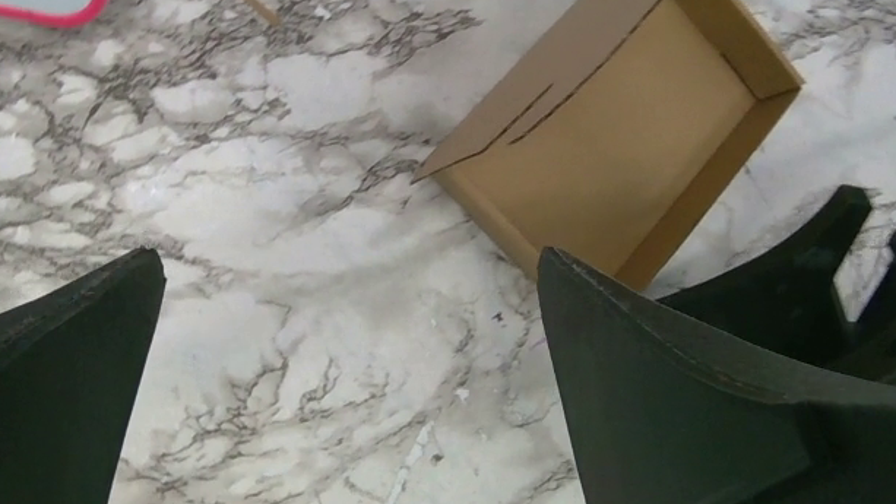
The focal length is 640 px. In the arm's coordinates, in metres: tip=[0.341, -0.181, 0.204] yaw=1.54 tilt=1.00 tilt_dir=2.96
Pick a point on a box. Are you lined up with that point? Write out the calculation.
Box: pixel (630, 116)
Spot straight below the gripper: (274, 254)
Offset right in the picture ≈ 0.213 m
Offset up in the picture ≈ 0.084 m
Picture right, in the arm's axes = (cos(yaw), sin(yaw)) = (cos(1.54), sin(1.54)) = (0.031, 1.000)
Picture up, in the arm's axes = (-sin(yaw), cos(yaw)) = (-1.000, 0.031)
Move = offset right × picture right + offset up × picture up = 0.213 × (0.031, 1.000) + 0.084 × (-1.000, 0.031) = (-0.077, 0.216) m
Goal = tip + move = (0.341, -0.181) + (-0.077, 0.216) = (0.264, 0.035) m
Length of the move = √((-0.077)² + 0.216²) = 0.229 m
Lined up (within 0.02 m)? 0.229 ≥ 0.02, so no
